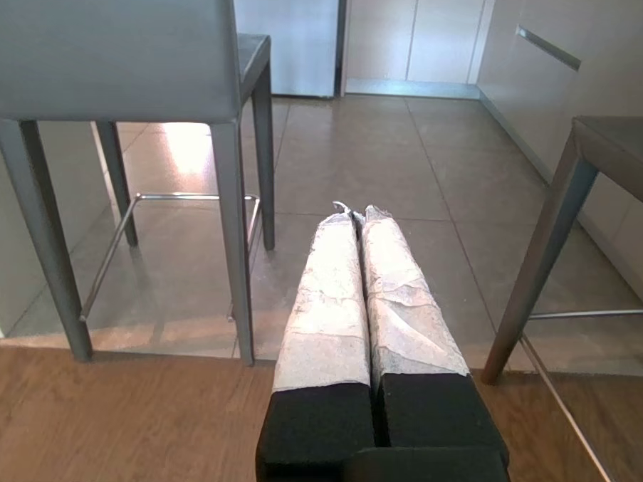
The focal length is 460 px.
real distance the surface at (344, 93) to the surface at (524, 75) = 0.992 m.
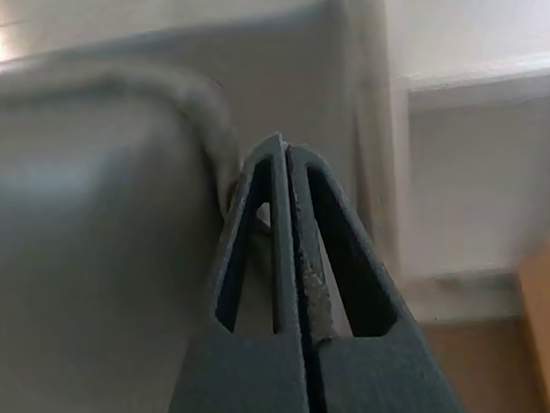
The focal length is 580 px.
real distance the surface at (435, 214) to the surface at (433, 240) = 0.043 m.
